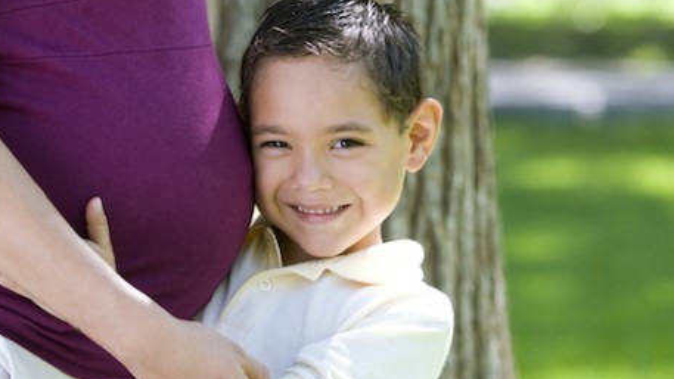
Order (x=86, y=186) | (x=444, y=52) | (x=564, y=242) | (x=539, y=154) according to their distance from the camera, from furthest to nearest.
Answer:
(x=539, y=154)
(x=564, y=242)
(x=444, y=52)
(x=86, y=186)

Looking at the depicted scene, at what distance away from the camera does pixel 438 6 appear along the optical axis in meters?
6.00

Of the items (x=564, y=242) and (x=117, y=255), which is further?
(x=564, y=242)

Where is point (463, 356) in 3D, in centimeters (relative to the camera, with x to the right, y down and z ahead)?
(29, 38, 628)

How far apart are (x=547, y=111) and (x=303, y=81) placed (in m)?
20.8

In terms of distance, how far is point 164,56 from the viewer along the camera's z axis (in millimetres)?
3718

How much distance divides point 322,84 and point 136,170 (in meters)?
0.46

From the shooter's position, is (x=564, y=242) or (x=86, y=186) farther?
(x=564, y=242)

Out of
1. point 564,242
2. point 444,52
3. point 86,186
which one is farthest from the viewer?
point 564,242

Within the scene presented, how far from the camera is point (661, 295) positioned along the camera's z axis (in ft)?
44.0

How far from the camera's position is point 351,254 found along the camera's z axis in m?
4.13

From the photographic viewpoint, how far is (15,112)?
11.7ft

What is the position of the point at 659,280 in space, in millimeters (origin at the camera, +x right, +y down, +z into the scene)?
(1629, 461, 13911)

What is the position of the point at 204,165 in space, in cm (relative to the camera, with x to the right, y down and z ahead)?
(-18, -3, 377)

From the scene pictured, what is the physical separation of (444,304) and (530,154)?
660 inches

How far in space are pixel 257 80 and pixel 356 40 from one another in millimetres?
166

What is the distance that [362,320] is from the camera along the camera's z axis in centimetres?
399

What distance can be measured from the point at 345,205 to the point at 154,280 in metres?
0.44

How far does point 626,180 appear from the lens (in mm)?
18817

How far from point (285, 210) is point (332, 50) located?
0.25 meters

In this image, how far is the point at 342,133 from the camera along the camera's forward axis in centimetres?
402

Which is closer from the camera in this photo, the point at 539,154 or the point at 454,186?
the point at 454,186

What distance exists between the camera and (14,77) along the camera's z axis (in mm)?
3563
